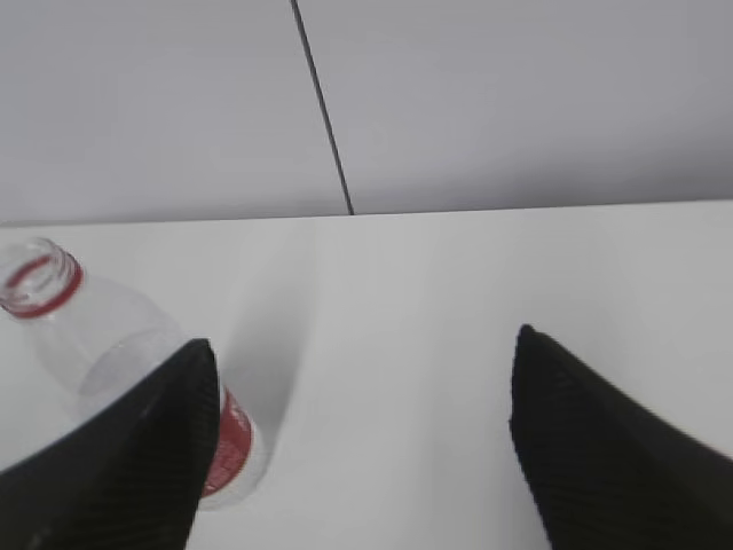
Which of these two is further from the camera: the point at [690, 533], the point at [352, 520]?
Answer: point at [352, 520]
The point at [253, 177] from the point at [690, 533], distance (cm)? Just the number.
Answer: 50.5
Which of the point at [65, 269] and the point at [253, 177] is at the greater distance from the camera?
Answer: point at [253, 177]
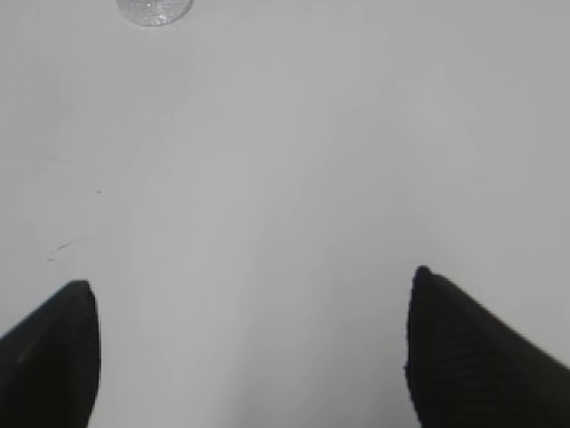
Which of these two is further from the camera: the point at [513, 127], the point at [218, 277]?
Answer: point at [513, 127]
The point at [541, 274] from the point at [566, 201], distance (cm)? Just the number.
Answer: 6.1
